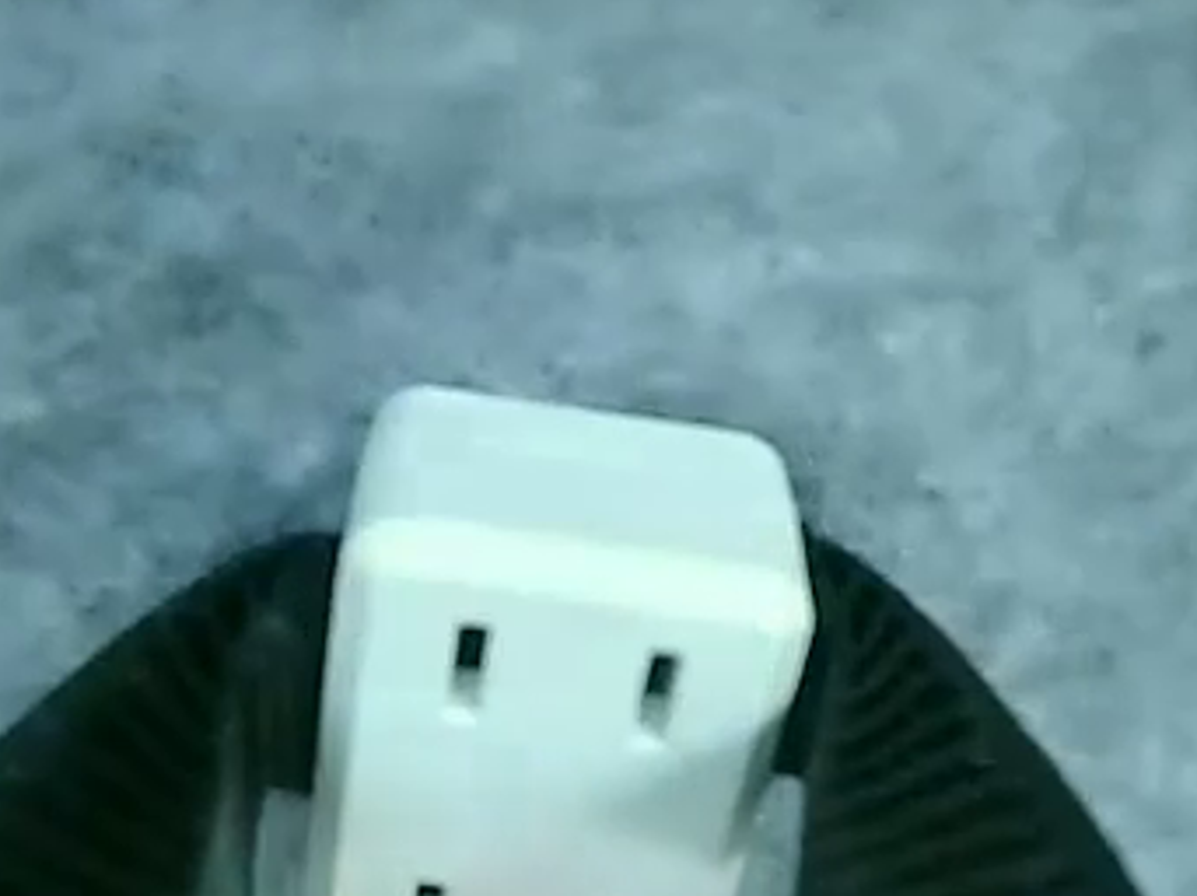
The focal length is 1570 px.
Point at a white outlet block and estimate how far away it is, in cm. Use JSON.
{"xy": [568, 596], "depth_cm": 9.7}
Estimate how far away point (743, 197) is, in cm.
10.4
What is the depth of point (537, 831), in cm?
10.7
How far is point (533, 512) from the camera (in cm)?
10.0
